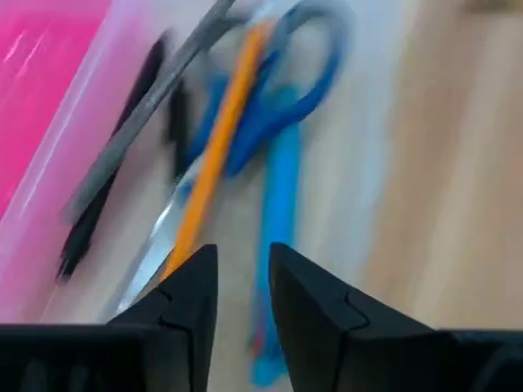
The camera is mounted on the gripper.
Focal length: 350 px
- I want to touch the orange pencil at pixel (216, 163). How should I move, in my own frame? Report lengths in inches.
- left 0.3 inches, then up 0.7 inches, then forward 1.9 inches
- Determine whether the blue pen at pixel (277, 228) is within 0.7 inches of the end-effector fingertips.
a) Yes
b) No
- b) No
